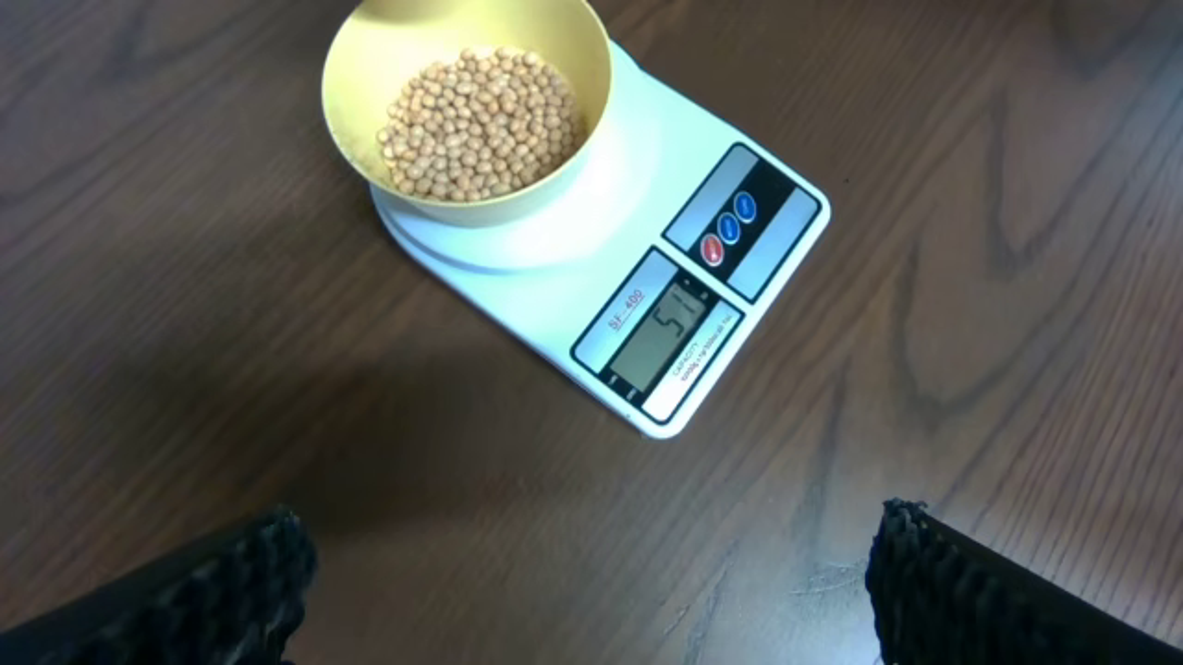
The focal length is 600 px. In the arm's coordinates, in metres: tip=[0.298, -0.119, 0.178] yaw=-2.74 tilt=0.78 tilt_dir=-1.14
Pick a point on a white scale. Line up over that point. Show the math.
White scale: pixel (634, 292)
Going straight down, the gripper lands at: (602, 538)
Offset right in the image ≈ 0.014 m
Offset up in the image ≈ 0.108 m
Image right, in the arm's axes = (cos(yaw), sin(yaw)) = (cos(-2.74), sin(-2.74)) = (-0.920, -0.391)
Image up, in the arm's axes = (-sin(yaw), cos(yaw)) = (0.391, -0.920)
Move = offset right * image right + offset up * image up = 0.014 * (-0.920, -0.391) + 0.108 * (0.391, -0.920) = (0.029, -0.105) m
New position = tip + move = (0.298, -0.119) + (0.029, -0.105) = (0.327, -0.224) m
Distance to move = sqrt(0.029^2 + (-0.105)^2) = 0.109 m
Lined up already (within 0.02 m)? 0.109 >= 0.02, so no
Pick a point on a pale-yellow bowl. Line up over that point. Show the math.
Pale-yellow bowl: pixel (400, 34)
Going straight down, the gripper lands at: (602, 538)
Offset right in the image ≈ -0.093 m
Offset up in the image ≈ 0.216 m
Image right, in the arm's axes = (cos(yaw), sin(yaw)) = (cos(-2.74), sin(-2.74)) = (-0.920, -0.391)
Image up, in the arm's axes = (-sin(yaw), cos(yaw)) = (0.391, -0.920)
Move = offset right * image right + offset up * image up = -0.093 * (-0.920, -0.391) + 0.216 * (0.391, -0.920) = (0.170, -0.162) m
New position = tip + move = (0.298, -0.119) + (0.170, -0.162) = (0.468, -0.281) m
Distance to move = sqrt(0.170^2 + (-0.162)^2) = 0.235 m
Lined up already (within 0.02 m)? 0.235 >= 0.02, so no
